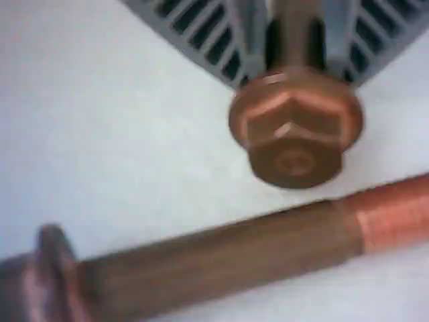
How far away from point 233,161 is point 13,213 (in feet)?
0.32

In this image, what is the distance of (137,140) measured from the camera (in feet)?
0.41

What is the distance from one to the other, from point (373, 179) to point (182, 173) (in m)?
0.09

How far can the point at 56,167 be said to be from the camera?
12.5cm

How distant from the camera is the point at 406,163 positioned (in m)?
0.15

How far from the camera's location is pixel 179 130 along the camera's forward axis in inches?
4.89

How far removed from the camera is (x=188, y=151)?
12.9 cm

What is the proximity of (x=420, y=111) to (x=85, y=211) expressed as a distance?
0.15m

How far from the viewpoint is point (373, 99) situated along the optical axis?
0.13m

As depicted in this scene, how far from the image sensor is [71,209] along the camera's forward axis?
0.13m

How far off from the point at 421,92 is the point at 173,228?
12.6 centimetres

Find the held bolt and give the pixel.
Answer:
[295,131]

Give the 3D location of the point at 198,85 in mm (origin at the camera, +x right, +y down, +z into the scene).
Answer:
(-3, -27, 117)

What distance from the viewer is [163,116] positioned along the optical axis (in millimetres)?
121

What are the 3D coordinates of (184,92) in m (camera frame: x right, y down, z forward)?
(-0.009, -0.025, 0.117)
